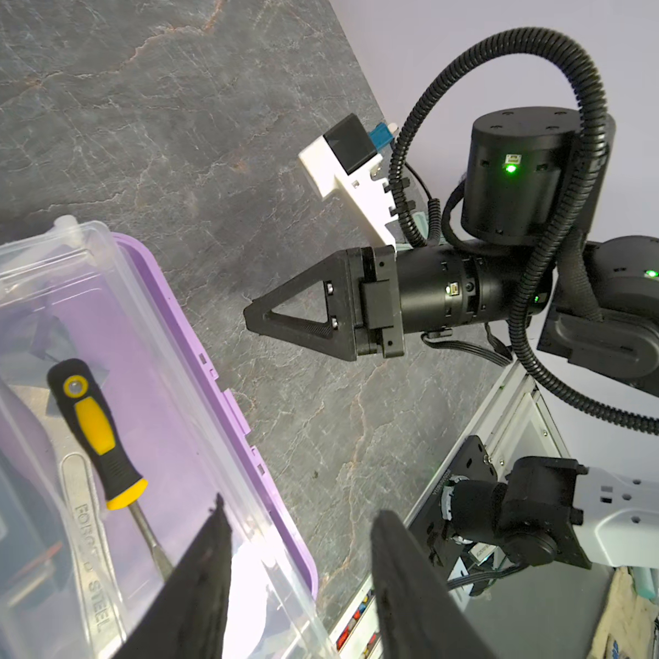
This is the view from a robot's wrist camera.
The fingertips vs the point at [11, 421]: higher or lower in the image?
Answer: lower
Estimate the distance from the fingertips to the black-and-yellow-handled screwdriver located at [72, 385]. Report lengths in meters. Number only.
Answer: 0.124
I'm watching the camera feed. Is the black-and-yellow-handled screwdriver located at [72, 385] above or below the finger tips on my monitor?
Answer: above
